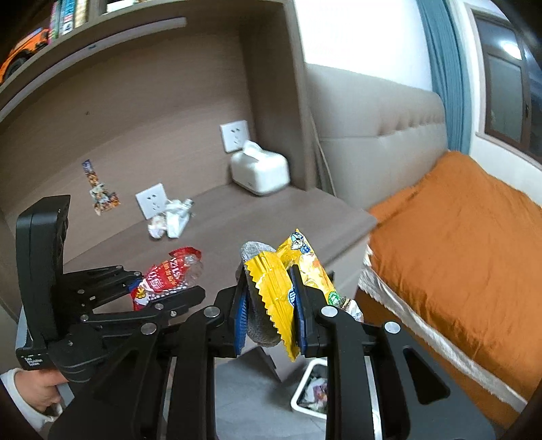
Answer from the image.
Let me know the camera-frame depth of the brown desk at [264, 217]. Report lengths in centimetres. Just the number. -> 46.9
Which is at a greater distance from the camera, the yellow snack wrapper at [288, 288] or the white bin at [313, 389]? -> white bin
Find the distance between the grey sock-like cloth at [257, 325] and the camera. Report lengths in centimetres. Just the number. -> 9.4
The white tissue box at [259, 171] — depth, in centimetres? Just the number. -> 50.5
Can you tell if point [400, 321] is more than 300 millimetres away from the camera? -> yep
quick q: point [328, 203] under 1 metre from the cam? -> yep
